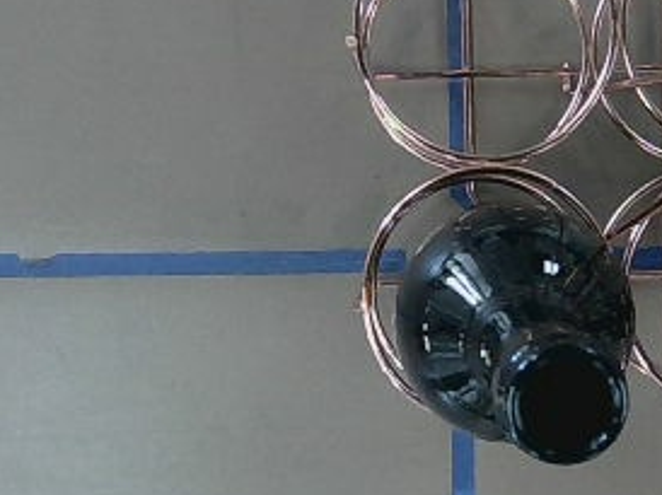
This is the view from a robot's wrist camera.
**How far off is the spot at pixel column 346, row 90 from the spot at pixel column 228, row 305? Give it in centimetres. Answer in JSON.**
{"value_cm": 10.6}

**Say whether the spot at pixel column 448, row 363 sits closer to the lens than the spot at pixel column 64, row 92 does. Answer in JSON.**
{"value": true}

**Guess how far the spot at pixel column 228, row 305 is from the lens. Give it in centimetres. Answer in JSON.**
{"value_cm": 49.3}

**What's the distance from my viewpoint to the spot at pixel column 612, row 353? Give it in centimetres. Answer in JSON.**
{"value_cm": 23.6}

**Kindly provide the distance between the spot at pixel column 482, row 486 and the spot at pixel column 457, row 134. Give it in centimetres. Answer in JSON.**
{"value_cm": 15.5}

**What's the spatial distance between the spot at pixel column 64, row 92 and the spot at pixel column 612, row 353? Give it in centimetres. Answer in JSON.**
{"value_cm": 32.4}

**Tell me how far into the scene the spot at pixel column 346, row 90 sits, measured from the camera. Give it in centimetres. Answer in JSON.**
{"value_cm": 48.8}

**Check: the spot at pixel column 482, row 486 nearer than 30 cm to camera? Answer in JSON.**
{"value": false}

